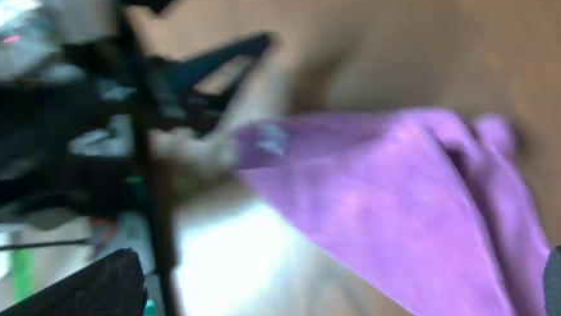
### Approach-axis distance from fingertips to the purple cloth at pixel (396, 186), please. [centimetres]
Approx. 27.0 cm.

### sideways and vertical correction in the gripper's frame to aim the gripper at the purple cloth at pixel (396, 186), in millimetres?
Right: 55 mm and down: 147 mm.

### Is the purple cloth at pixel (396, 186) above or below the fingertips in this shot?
Above.

